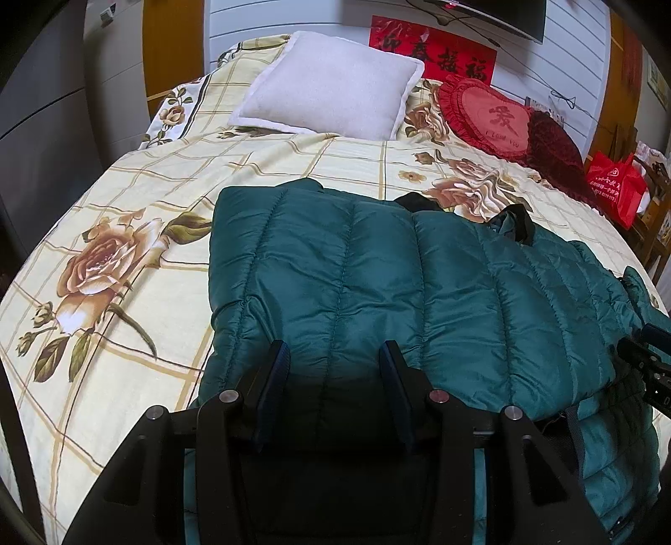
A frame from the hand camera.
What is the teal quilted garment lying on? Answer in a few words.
A bed with a floral sheet
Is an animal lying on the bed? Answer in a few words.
No, there is no animal.
am i right that the spot at pixel (x=539, y=261) is further from camera than the spot at pixel (x=184, y=87)
Yes or no?
No
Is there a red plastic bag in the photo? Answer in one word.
Yes
